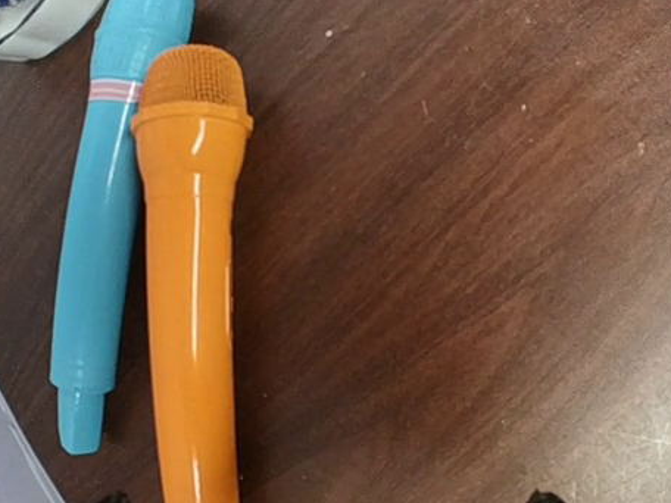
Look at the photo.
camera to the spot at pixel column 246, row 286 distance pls That's 206 mm.
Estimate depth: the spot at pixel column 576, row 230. Around 171 mm.
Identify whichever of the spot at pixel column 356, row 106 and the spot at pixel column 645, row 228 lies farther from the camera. My answer is the spot at pixel column 356, row 106.
